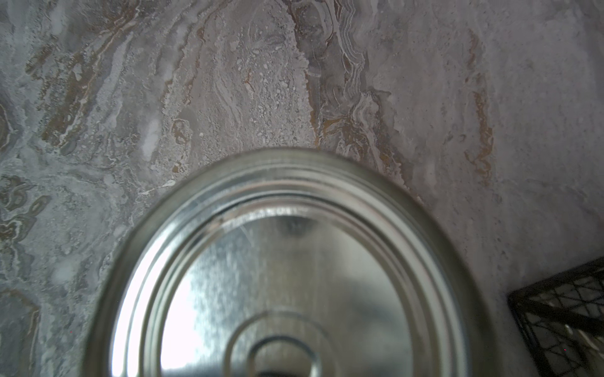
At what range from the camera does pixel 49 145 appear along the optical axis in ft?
0.579

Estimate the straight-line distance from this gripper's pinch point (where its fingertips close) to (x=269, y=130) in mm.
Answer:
119

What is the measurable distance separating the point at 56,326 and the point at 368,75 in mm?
295

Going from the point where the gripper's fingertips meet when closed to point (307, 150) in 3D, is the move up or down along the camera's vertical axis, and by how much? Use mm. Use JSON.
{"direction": "up", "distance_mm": 77}

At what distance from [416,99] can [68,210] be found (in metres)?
0.287

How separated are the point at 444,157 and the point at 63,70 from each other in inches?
12.95

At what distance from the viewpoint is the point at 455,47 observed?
0.173 meters

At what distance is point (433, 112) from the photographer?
16.5cm

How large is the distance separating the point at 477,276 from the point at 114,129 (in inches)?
11.60

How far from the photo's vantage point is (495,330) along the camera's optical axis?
13.8 cm

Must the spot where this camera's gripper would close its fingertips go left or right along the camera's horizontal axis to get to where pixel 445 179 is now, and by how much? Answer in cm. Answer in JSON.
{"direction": "right", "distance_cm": 11.4}

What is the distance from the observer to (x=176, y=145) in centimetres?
17.1

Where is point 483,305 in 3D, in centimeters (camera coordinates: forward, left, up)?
(14.1, -12.9, -7.5)

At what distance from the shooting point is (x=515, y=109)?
16.3 centimetres

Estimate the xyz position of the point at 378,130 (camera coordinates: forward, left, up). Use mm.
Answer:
(165, -69, 40)

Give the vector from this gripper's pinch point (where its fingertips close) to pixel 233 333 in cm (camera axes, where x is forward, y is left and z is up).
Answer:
(5.2, 4.0, -4.6)

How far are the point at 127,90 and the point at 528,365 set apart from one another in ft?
1.137

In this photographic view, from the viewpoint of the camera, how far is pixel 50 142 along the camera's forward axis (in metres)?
0.177

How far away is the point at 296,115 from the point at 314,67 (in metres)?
0.043

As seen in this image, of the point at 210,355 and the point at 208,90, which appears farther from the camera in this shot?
the point at 208,90

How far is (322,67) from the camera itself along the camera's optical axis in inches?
6.93

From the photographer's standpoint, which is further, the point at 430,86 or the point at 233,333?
the point at 430,86

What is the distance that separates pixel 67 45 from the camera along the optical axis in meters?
0.193

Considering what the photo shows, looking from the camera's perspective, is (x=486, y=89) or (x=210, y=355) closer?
(x=210, y=355)

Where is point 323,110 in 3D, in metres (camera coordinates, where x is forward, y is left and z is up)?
(0.170, -0.027, 0.057)
